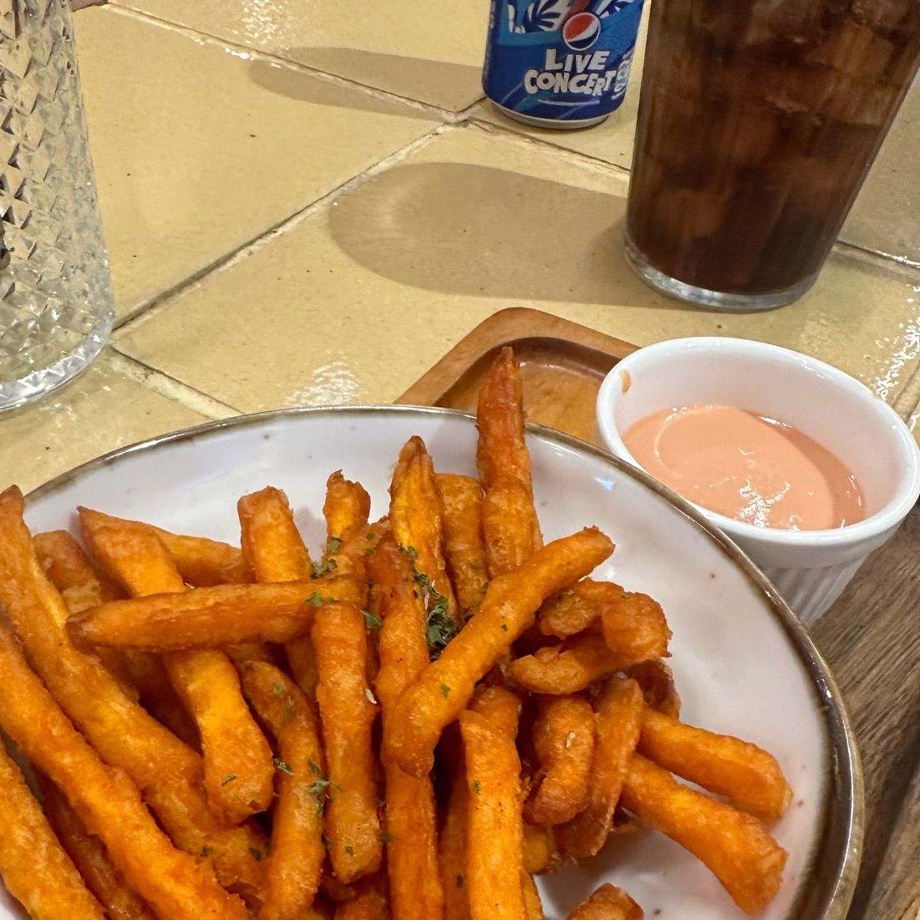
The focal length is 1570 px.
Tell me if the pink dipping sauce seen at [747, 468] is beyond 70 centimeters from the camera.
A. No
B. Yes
A
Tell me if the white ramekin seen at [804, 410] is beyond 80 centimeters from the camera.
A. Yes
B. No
B
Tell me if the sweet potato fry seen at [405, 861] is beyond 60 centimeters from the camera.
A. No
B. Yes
A
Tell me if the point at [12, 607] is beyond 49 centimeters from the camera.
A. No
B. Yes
A
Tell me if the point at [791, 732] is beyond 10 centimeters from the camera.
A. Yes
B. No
A
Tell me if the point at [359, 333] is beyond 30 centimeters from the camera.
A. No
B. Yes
B
